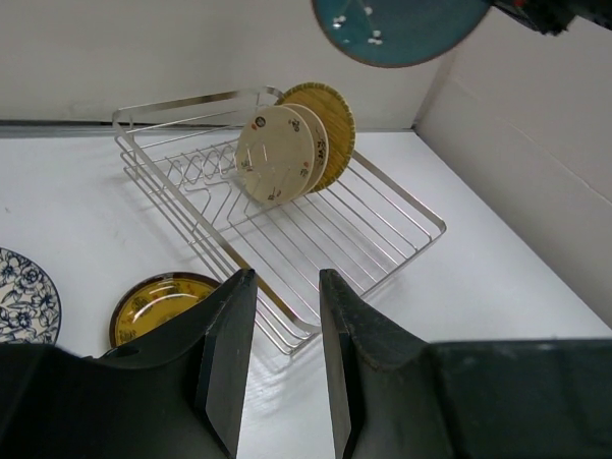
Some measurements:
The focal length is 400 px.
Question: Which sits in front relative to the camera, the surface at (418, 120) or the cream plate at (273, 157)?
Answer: The cream plate at (273, 157) is closest.

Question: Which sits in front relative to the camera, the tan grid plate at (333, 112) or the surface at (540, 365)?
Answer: The surface at (540, 365) is closest.

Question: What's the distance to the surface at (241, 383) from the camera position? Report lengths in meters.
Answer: The camera is 0.124 meters from the surface at (241, 383).

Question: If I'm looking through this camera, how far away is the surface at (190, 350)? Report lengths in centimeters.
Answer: The depth is 7.3 centimeters.

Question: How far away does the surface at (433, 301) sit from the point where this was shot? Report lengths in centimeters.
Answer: Somewhere near 61.9 centimeters.

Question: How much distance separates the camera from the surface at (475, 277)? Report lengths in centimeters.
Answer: The camera is 69.5 centimeters from the surface at (475, 277).

